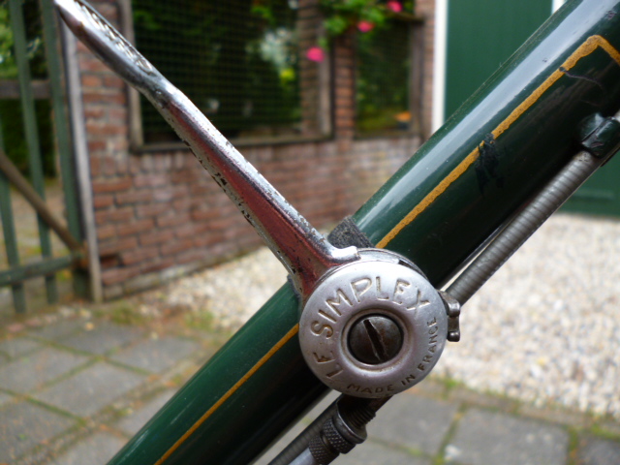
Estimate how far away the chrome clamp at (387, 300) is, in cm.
11.2
